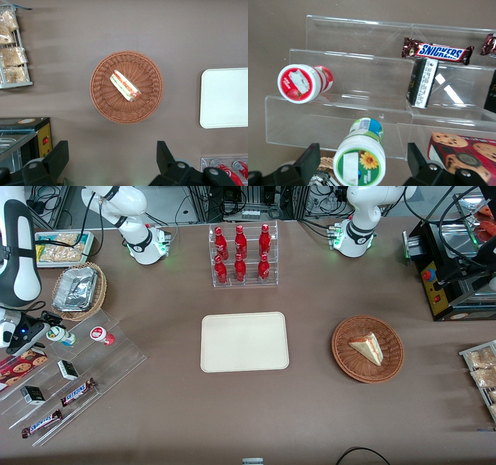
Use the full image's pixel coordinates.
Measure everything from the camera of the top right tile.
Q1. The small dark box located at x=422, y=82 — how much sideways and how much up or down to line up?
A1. Right: 3.2 inches / up: 2.4 inches

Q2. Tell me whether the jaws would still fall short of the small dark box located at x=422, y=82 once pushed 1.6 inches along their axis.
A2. Yes

